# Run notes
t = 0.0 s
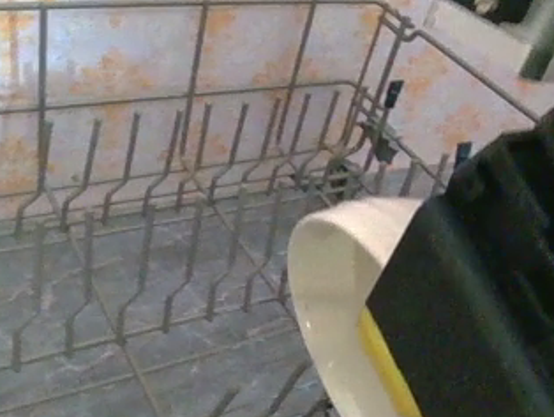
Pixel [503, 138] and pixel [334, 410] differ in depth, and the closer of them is pixel [503, 138].
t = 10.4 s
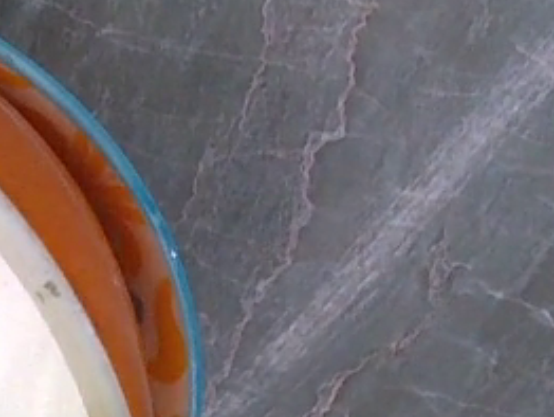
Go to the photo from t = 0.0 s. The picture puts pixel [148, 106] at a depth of 20.3 inches.
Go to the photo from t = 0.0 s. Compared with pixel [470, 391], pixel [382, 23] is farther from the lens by 16.2 inches.
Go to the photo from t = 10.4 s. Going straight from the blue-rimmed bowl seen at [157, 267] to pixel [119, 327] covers 1.3 inches.
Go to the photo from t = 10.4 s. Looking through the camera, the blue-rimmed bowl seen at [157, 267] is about 4.7 inches away.
